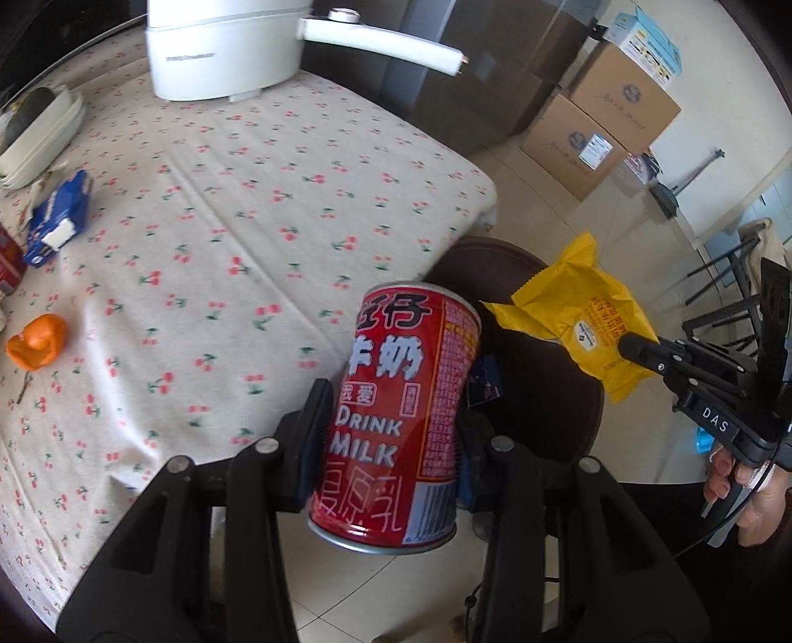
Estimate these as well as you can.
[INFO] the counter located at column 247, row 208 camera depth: 20.5 cm
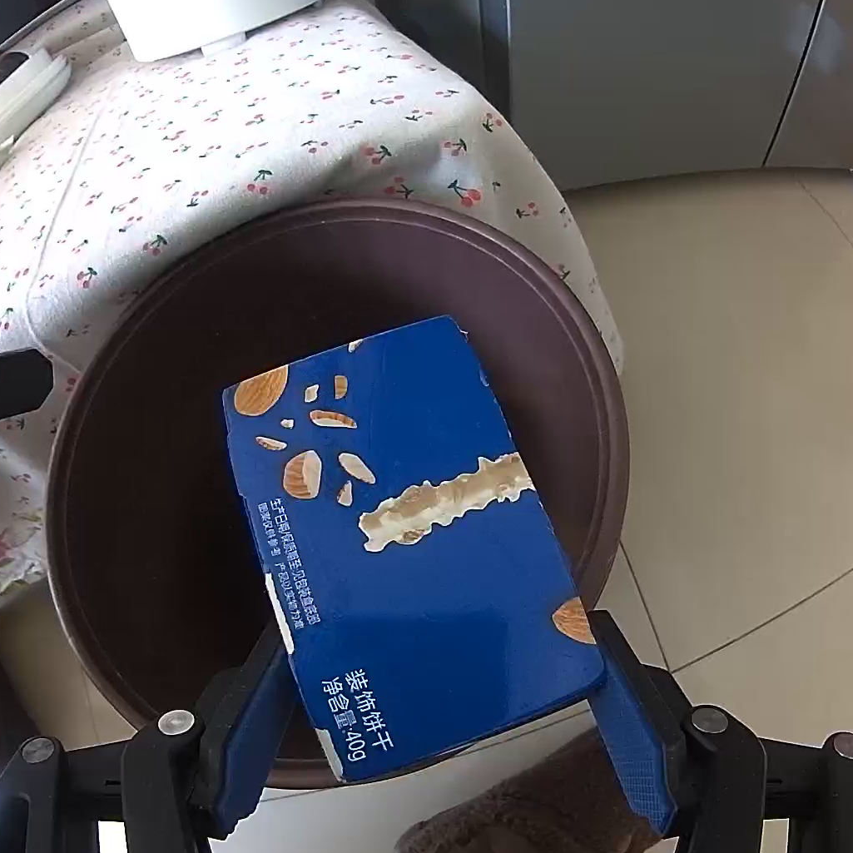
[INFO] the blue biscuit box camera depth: 10.2 cm
